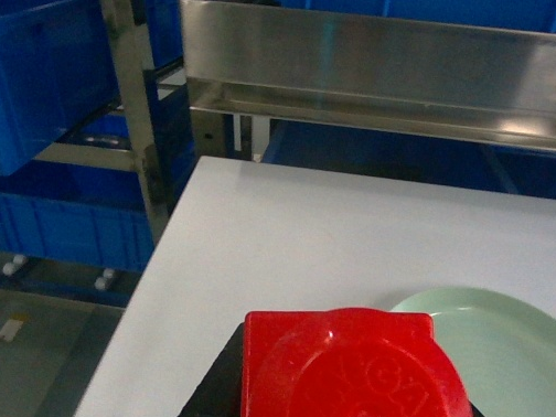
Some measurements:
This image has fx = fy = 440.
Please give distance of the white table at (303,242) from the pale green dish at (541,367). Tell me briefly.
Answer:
8.8 inches or so.
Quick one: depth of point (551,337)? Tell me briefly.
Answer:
Roughly 13.5 inches from the viewpoint.
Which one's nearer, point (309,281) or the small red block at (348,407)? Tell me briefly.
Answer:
That's the small red block at (348,407).
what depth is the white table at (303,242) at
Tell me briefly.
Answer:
Approximately 17.1 inches.
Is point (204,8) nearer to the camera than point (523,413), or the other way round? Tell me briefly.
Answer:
The nearer one is point (523,413).
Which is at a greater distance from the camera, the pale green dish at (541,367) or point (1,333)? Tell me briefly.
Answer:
Point (1,333), by depth.
